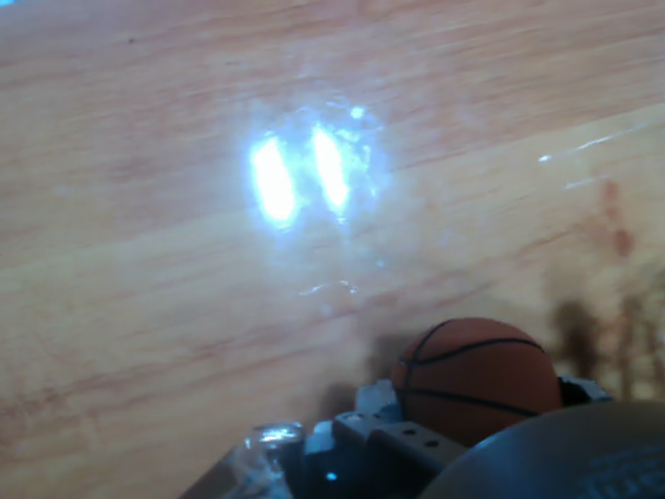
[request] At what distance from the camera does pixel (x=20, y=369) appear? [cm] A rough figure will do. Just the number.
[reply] 42
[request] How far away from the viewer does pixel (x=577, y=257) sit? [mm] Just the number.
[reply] 409
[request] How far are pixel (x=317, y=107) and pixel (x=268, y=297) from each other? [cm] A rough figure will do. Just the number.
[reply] 13
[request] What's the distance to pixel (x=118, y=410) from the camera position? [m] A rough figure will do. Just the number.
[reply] 0.42
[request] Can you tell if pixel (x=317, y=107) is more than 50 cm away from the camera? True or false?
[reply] False
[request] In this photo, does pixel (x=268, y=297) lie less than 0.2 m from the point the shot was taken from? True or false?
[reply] False
